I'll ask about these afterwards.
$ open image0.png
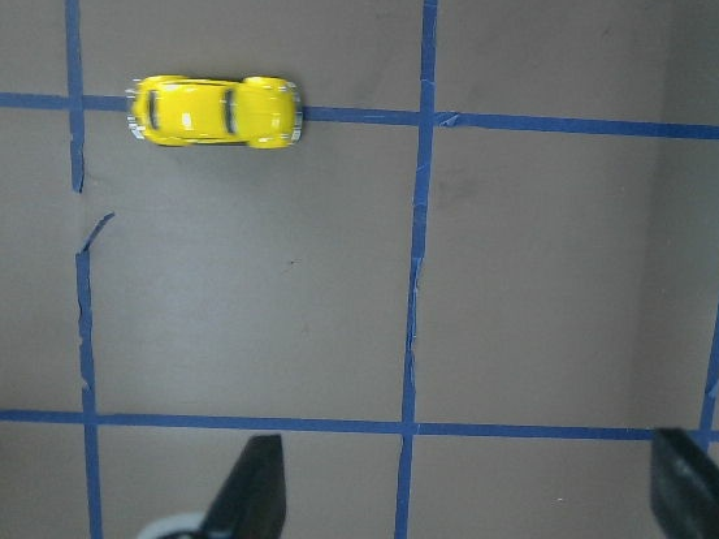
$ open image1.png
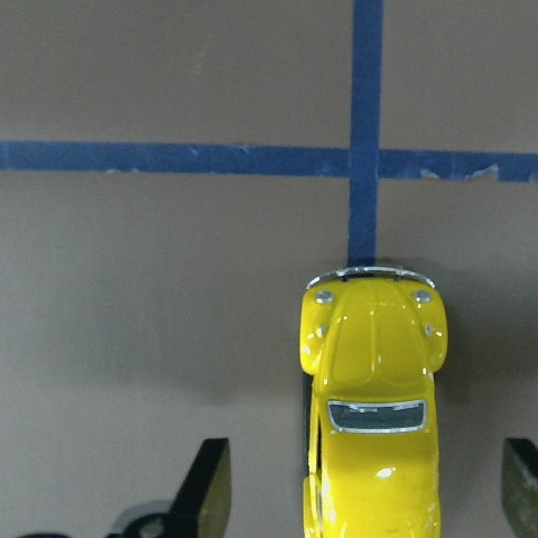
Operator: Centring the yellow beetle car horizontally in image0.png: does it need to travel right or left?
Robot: Right.
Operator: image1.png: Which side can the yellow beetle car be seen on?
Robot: Right.
